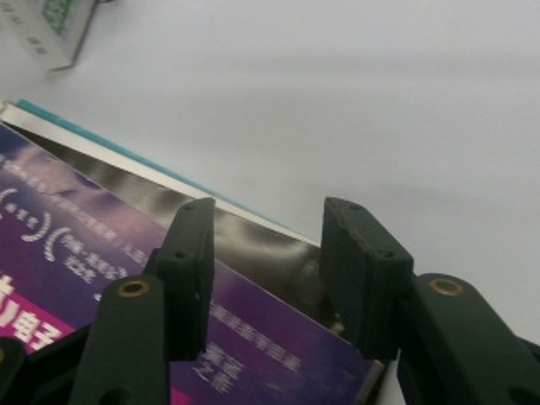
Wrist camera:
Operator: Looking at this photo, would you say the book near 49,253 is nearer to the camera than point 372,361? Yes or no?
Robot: no
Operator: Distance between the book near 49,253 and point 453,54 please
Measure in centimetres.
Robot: about 17.4 centimetres
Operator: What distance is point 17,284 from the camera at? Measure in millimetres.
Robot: about 130 millimetres
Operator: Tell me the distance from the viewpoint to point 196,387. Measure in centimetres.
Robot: about 11.2 centimetres
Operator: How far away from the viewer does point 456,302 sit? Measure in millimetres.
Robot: about 67 millimetres
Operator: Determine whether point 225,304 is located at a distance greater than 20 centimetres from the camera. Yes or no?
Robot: no
